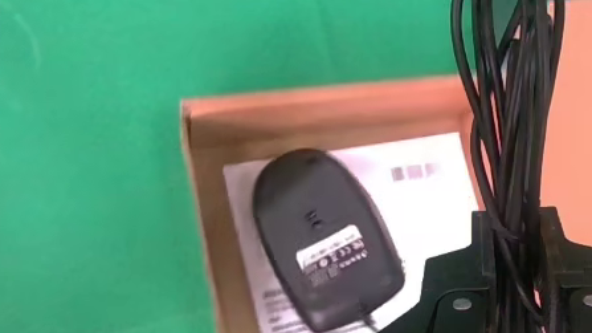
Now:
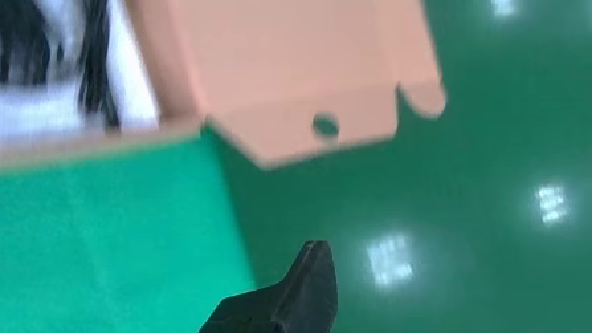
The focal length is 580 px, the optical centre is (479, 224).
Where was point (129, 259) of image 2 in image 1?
out of view
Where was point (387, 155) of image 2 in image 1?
out of view
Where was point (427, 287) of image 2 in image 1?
out of view
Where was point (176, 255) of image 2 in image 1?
out of view
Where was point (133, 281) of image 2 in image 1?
out of view
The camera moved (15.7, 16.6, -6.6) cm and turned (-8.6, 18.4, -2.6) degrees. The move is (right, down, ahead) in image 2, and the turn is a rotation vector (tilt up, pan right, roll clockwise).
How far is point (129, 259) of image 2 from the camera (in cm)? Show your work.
Same point in image 1: out of view, so can't triangulate
Depth: about 41.5 cm
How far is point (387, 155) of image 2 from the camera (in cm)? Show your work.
Same point in image 1: out of view, so can't triangulate
Depth: about 57.9 cm
